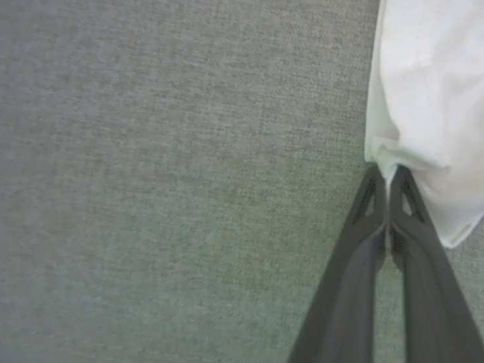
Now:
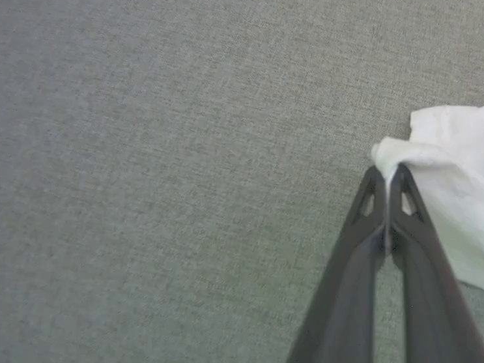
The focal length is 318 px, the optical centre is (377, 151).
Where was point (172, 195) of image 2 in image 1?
[95, 62]
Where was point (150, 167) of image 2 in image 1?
[63, 32]
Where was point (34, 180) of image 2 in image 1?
out of view
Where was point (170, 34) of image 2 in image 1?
out of view
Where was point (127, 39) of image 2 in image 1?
out of view
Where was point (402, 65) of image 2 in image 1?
out of view
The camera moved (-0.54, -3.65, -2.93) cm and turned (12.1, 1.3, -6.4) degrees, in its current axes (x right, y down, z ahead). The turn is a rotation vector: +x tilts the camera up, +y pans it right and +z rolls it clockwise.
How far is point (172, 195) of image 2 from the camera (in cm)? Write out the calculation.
Same point in image 1: (95, 62)
Lens distortion: too large to triangulate
Depth by eye: about 13.3 cm
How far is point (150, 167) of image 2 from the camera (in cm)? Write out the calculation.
Same point in image 1: (63, 32)
Lens distortion: too large to triangulate
Depth by eye: about 13.5 cm
